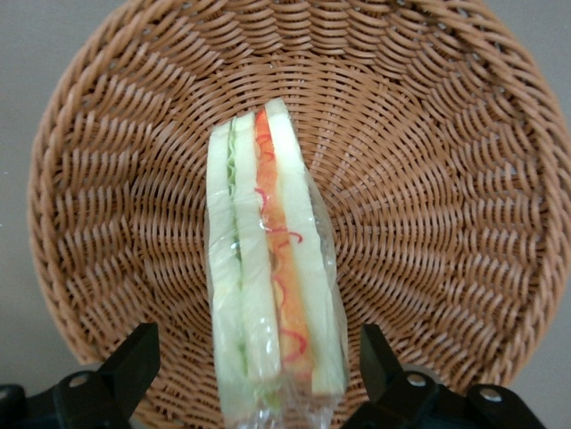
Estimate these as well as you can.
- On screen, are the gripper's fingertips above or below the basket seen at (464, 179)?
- Below.
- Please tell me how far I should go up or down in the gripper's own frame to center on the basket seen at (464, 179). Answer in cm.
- Up by 7 centimetres.
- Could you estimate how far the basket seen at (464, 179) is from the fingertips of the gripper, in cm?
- Around 15 centimetres.
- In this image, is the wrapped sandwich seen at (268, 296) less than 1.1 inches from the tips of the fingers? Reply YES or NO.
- NO.
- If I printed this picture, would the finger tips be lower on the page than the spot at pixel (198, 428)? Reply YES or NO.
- NO.
